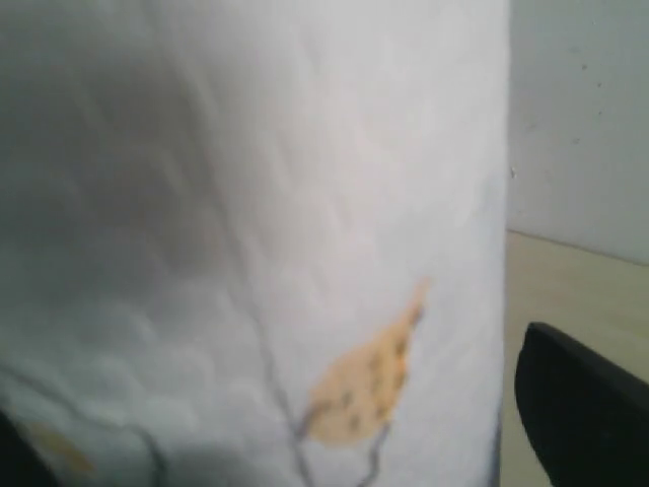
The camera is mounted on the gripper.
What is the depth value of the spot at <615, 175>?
308 mm
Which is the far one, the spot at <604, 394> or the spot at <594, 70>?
the spot at <594, 70>
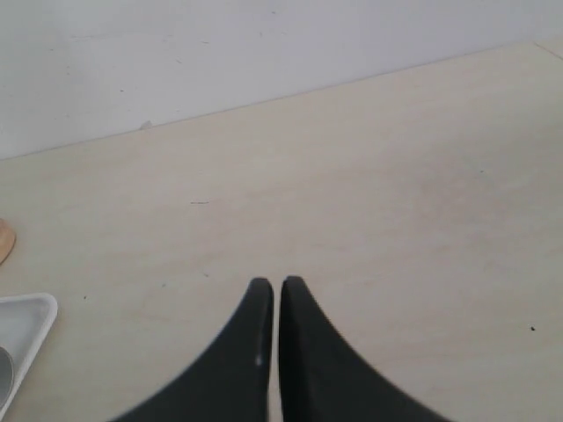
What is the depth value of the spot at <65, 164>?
650 mm
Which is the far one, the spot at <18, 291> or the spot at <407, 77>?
the spot at <407, 77>
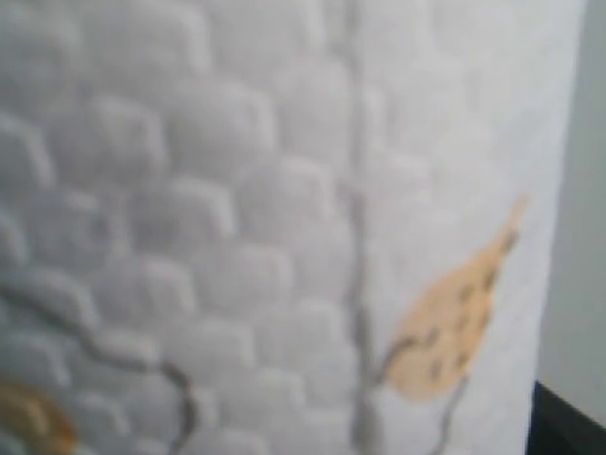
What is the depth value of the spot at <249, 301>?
54 mm
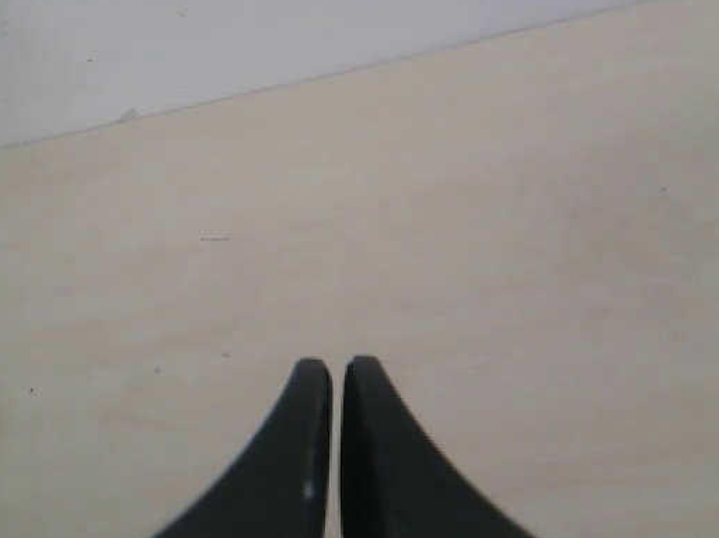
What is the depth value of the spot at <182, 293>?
445 mm
